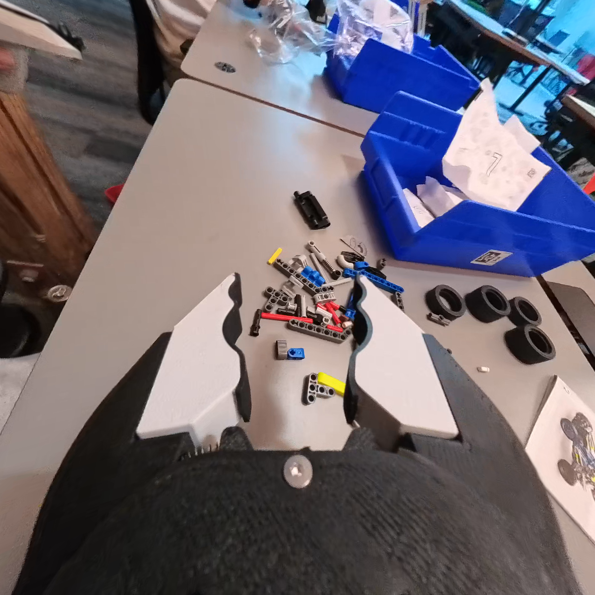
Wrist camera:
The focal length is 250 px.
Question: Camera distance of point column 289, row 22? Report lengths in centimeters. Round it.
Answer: 50cm

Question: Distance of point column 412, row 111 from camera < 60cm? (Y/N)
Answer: Y

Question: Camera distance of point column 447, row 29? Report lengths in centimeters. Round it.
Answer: 259cm

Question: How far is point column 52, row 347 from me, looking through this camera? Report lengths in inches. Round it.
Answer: 6in

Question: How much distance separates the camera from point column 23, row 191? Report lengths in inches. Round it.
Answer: 21in

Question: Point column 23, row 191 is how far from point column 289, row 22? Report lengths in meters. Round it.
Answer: 0.65m

